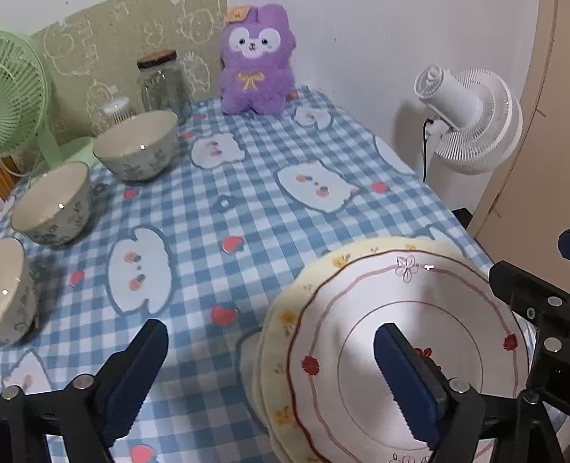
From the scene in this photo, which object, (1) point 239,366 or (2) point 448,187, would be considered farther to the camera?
(2) point 448,187

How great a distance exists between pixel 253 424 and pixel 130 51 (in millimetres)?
606

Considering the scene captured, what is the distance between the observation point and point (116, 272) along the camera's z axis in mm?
262

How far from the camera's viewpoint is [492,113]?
48.8cm

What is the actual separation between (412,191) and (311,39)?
41.4 cm

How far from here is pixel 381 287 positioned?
20.4 cm

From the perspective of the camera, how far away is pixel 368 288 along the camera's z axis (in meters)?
0.201

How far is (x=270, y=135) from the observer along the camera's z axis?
43.5 cm

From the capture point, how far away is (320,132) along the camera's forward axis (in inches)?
17.00

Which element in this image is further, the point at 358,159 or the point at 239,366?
the point at 358,159

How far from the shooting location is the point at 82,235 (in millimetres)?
301

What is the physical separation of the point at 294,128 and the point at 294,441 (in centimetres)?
42.3

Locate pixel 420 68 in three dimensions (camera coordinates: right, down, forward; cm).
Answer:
(37.3, -44.6, 62.9)

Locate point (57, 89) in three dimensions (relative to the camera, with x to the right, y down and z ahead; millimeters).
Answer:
(-448, -296, 390)

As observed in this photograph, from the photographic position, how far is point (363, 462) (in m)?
0.115

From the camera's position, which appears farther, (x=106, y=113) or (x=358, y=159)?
(x=106, y=113)

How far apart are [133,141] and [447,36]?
81.2 cm

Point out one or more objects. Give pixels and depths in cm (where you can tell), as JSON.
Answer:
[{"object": "glass jar", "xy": [161, 81]}, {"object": "blue checked cloth", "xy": [219, 208], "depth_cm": 32.3}, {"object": "purple plush toy", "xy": [257, 60], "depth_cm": 42.5}, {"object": "white fan", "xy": [472, 119], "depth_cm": 52.8}]
